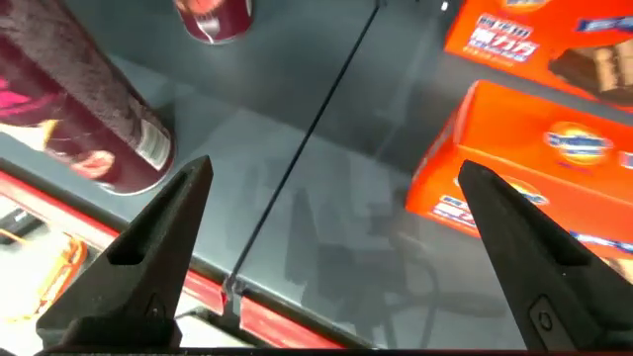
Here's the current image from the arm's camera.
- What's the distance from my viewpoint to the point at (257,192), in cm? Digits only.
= 23.6
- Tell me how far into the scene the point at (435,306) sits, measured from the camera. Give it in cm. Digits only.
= 20.4
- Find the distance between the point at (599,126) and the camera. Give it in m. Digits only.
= 0.134
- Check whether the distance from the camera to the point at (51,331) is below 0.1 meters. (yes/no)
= Yes
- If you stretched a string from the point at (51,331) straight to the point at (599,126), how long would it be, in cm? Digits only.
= 18.8
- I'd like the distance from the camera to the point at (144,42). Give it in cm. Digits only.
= 29.1
